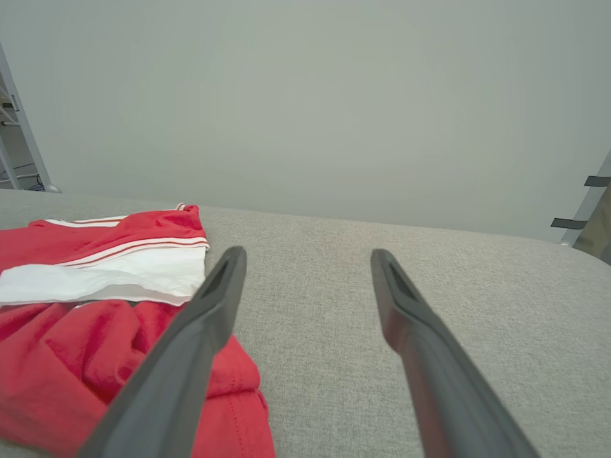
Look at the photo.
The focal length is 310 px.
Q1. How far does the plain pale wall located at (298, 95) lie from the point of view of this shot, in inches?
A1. 22.3

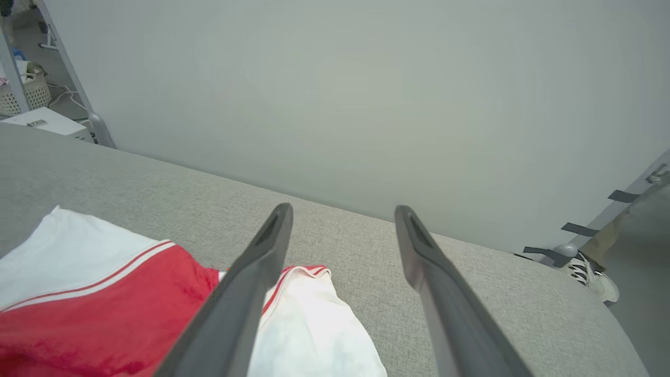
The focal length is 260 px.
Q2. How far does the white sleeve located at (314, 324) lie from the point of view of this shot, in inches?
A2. 7.7

